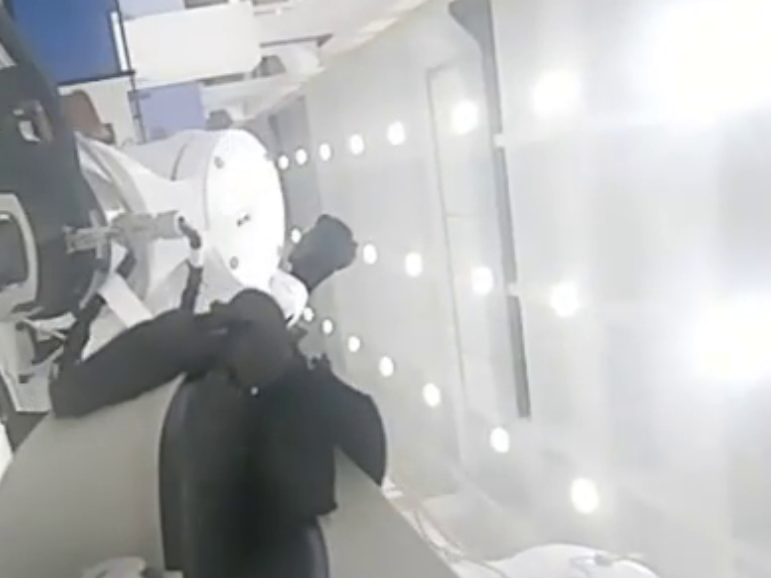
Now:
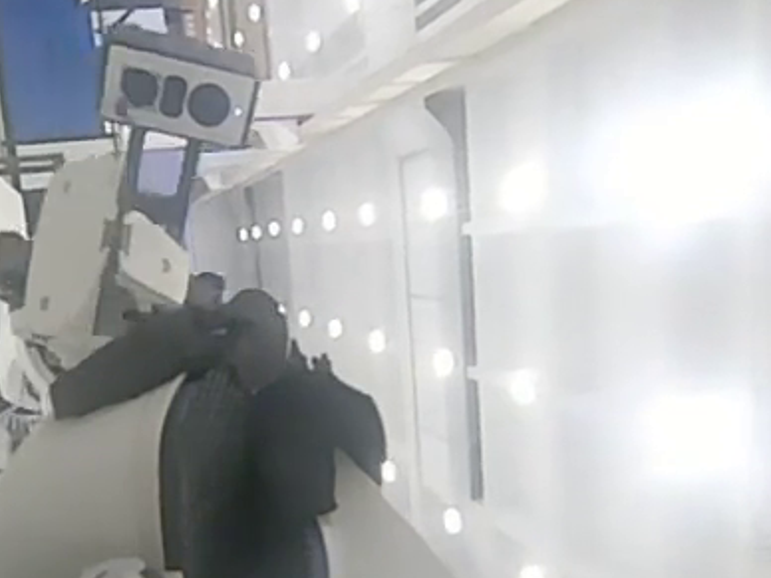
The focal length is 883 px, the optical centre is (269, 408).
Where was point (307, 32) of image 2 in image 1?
out of view
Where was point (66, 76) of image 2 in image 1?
[77, 14]
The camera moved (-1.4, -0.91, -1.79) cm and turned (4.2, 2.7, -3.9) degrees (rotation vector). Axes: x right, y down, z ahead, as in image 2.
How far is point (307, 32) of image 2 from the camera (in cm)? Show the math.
In image 1: out of view, so can't triangulate
Estimated depth ≈ 638.4 cm
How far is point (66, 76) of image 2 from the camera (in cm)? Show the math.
In image 1: (77, 14)
Lens distortion: small
With the camera's turn undone = (77, 14) rotated by (-4.2, -2.7, 3.9) degrees = (64, 72)
Disparity in y = 72 − 76 = -4 px, too small to triangulate
Estimated depth ≈ 569.7 cm
